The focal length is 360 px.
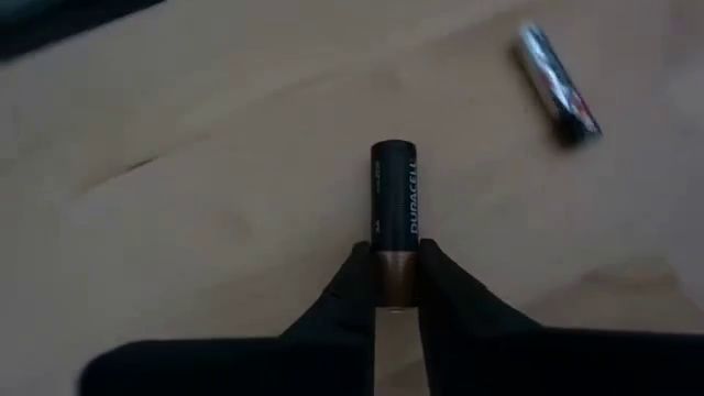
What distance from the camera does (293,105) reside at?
0.12m

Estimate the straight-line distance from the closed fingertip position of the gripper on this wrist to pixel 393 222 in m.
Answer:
0.02

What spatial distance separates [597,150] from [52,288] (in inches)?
6.80

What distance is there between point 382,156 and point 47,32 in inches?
4.86

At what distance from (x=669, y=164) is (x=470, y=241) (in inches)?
2.66

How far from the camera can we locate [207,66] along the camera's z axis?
119 mm

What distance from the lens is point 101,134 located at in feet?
0.38

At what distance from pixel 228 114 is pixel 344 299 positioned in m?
0.08

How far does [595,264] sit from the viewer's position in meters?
0.11

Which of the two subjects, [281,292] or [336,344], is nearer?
[336,344]

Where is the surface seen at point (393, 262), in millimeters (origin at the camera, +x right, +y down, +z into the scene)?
(10, 17, 95)

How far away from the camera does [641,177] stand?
110 mm

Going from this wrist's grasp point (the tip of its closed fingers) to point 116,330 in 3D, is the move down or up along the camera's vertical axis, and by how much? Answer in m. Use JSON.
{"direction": "down", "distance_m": 0.020}

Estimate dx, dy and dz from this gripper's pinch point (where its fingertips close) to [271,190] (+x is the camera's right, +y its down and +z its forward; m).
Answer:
(-0.036, -0.021, 0.002)

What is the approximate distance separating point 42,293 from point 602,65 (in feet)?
0.62

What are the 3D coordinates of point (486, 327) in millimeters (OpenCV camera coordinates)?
(22, 22, 61)

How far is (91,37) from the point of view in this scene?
12.1cm

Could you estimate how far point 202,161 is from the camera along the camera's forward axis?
11.3cm

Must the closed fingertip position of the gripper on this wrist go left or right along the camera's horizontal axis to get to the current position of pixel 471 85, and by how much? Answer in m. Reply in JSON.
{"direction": "right", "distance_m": 0.027}

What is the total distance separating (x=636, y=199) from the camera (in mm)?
109

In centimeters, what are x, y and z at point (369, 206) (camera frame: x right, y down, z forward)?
(0.4, 0.2, 11.0)

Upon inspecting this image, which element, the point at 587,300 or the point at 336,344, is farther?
the point at 587,300

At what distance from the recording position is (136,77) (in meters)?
0.12

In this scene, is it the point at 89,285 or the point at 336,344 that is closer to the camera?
the point at 336,344
